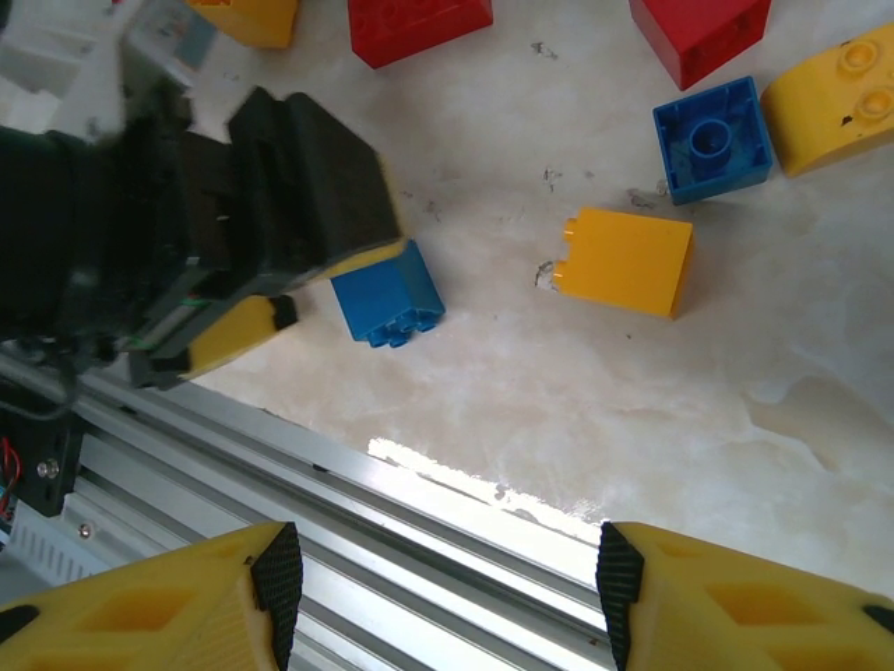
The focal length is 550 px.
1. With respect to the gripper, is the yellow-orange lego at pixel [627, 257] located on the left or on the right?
right
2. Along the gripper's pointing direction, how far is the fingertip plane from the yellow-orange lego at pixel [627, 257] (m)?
about 0.111 meters
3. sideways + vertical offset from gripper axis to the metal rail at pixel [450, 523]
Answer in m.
0.001 meters to the right / 0.110 meters down
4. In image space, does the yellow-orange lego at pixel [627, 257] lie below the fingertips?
no
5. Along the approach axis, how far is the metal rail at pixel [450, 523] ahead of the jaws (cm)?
about 12.0 centimeters
